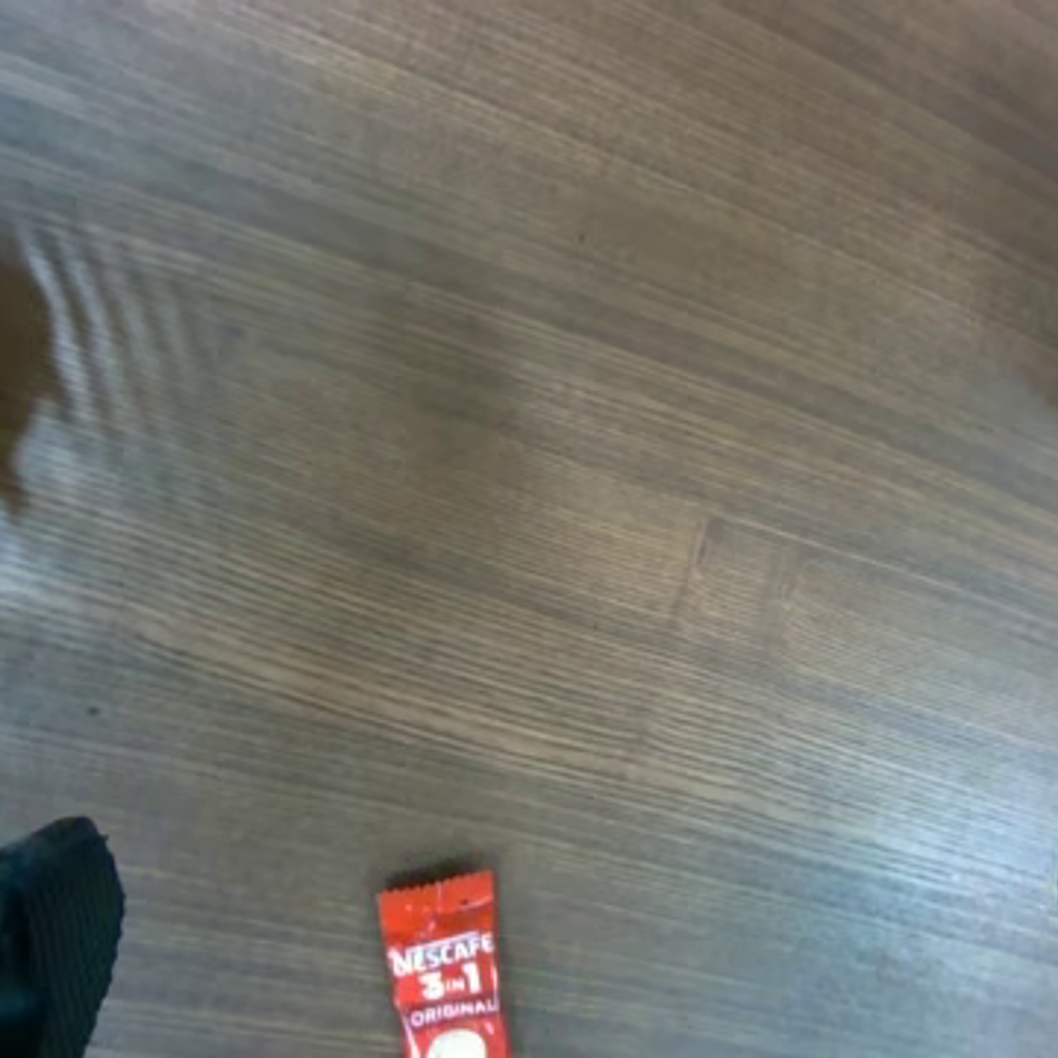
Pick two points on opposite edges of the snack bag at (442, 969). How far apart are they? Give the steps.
Actual span ≈ 3.1 cm
Opposite edges: (392, 975), (498, 964)
Apparent span = √((498 − 392)² + (975 − 964)²) = 107 px
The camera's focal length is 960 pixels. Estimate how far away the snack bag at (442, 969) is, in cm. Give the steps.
Distance = focal length × actual span / apparent span = 960 × 3.1 / 107 = 27.8 cm
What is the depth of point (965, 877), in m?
0.347
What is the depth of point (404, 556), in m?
0.298
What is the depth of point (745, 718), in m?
0.327
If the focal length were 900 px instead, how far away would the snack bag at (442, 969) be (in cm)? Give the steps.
Distance = focal length × actual span / apparent span = 900 × 3.1 / 107 = 26.1 cm
